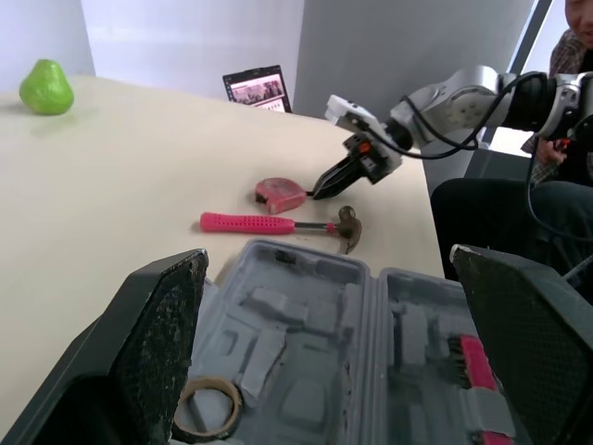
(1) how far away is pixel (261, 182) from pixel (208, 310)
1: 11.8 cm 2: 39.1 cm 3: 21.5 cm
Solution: 3
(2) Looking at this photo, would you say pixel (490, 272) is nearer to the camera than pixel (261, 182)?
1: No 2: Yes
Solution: 2
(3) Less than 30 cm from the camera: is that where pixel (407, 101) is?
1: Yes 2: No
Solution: 2
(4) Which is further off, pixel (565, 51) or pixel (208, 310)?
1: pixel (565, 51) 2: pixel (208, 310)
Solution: 1
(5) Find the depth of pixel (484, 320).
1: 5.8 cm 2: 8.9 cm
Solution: 2
